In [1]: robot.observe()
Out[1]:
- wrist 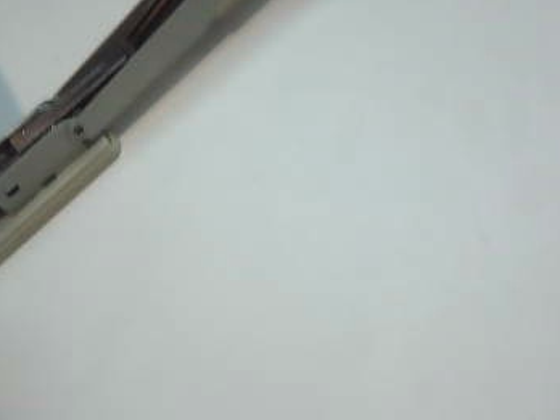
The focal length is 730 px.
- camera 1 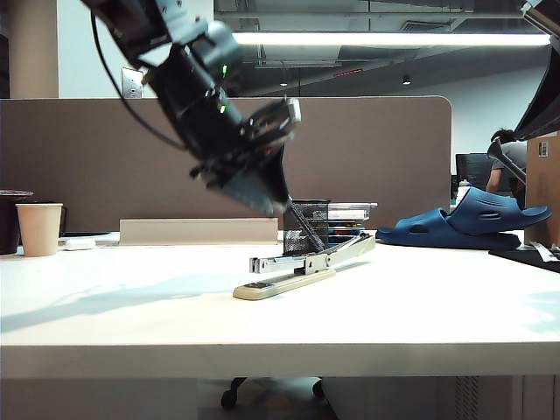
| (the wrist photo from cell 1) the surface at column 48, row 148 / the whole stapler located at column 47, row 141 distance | 4 mm |
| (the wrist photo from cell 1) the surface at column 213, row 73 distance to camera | 343 mm |
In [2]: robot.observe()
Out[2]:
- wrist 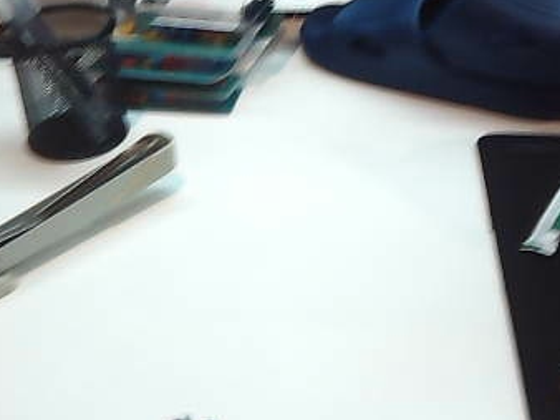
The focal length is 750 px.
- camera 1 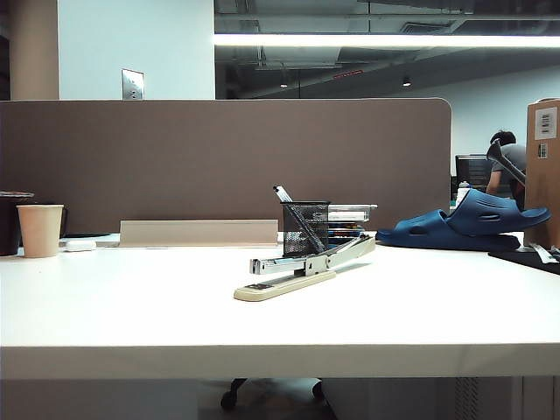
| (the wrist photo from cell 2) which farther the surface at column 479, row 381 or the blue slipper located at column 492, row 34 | The blue slipper located at column 492, row 34 |
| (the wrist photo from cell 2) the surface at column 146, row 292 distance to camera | 463 mm |
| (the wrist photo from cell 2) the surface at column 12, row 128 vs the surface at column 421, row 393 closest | The surface at column 421, row 393 |
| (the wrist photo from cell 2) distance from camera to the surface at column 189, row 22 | 658 mm |
